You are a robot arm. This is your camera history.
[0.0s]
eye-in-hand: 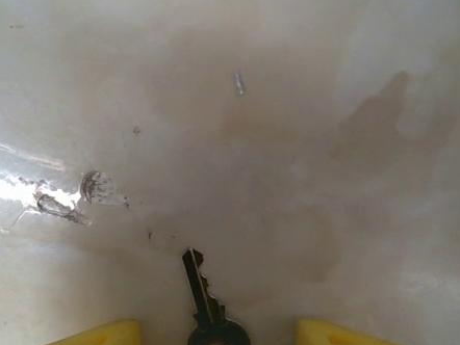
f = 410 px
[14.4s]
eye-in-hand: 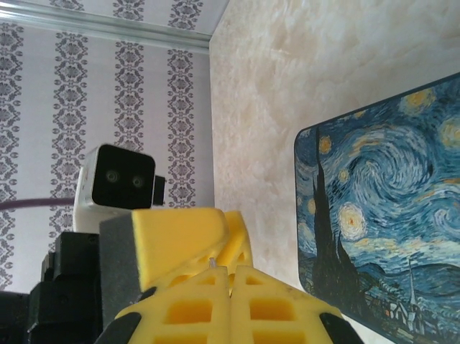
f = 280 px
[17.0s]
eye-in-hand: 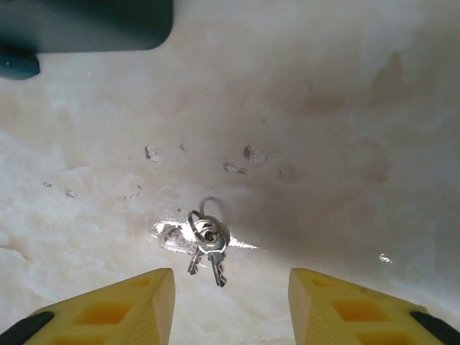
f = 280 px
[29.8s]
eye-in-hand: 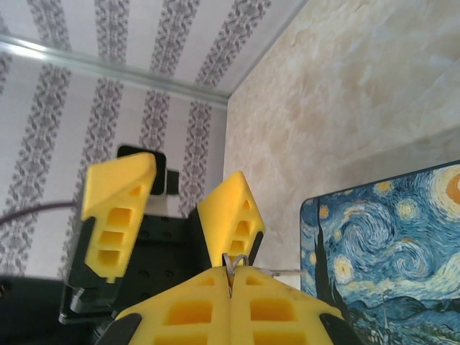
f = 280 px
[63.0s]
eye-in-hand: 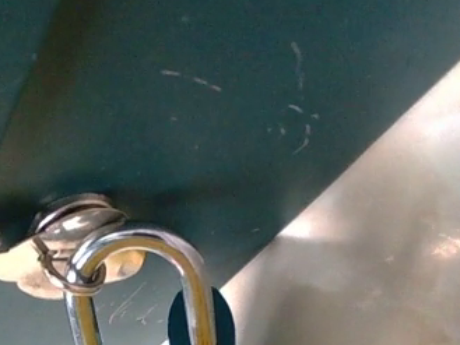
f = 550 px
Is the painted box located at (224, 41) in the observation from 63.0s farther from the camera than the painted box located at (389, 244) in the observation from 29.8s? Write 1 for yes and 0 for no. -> 0
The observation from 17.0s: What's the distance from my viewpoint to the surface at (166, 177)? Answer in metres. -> 0.129 metres
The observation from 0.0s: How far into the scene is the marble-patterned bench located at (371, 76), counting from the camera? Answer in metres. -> 0.074 metres
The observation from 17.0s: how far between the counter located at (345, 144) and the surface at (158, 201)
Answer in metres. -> 0.084 metres
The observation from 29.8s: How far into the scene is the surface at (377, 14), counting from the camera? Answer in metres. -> 0.343 metres
